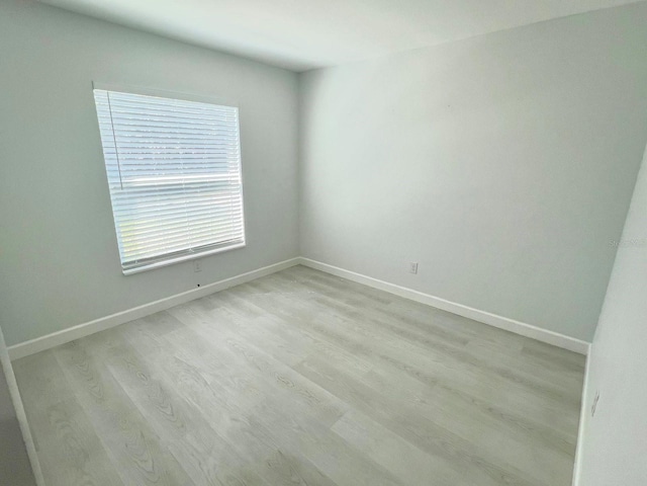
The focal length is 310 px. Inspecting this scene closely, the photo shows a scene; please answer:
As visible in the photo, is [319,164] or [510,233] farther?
[319,164]

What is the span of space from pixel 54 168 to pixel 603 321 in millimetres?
3801

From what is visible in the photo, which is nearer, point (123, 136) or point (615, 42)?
point (615, 42)

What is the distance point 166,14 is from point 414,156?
222 cm

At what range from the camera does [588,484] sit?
111cm

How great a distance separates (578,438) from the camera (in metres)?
1.58

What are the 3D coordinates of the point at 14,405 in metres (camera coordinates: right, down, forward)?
(-0.50, 0.26, 0.49)

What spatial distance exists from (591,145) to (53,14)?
3672mm

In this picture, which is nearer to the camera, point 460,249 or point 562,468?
point 562,468

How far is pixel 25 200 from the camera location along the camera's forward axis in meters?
2.07

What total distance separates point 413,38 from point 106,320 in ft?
11.2

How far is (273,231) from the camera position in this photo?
12.4 ft

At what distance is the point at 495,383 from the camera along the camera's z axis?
2.00 m

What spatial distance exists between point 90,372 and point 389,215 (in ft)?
9.10

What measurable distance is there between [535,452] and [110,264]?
3.09 metres

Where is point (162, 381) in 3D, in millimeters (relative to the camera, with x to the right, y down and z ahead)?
(-1038, 888, 1964)

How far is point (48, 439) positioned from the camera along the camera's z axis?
154cm

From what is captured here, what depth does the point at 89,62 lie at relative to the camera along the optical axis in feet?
7.13

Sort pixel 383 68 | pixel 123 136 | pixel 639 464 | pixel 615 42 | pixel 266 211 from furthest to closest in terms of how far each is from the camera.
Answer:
1. pixel 266 211
2. pixel 383 68
3. pixel 123 136
4. pixel 615 42
5. pixel 639 464

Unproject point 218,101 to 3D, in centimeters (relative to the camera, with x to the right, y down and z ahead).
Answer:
(-100, -135, 293)

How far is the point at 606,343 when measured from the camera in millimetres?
1560

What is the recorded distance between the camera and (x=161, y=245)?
279 centimetres

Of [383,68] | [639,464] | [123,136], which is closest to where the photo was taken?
[639,464]
